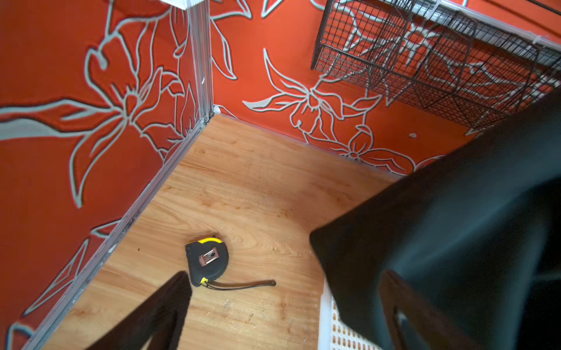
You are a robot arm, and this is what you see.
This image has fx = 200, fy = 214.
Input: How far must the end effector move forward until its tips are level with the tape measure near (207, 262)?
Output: 0.178 m.
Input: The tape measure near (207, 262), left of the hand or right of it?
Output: Left.
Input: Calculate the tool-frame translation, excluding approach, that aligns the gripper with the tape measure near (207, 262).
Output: 0.134 m left, 0.206 m down.
